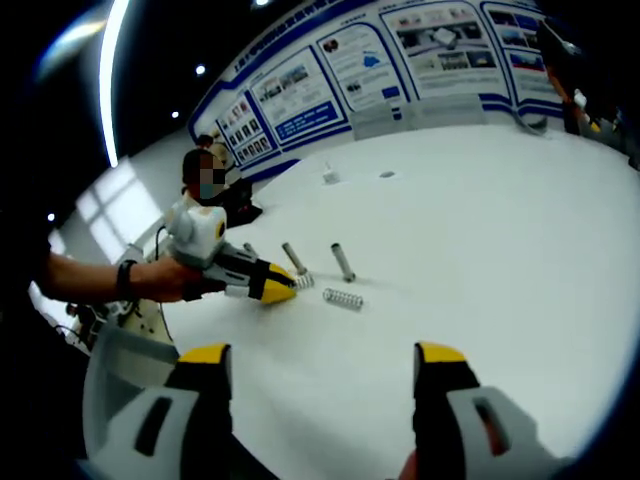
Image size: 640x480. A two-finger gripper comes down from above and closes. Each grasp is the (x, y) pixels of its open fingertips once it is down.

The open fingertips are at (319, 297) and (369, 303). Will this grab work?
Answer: Yes

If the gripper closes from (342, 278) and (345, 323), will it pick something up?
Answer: No

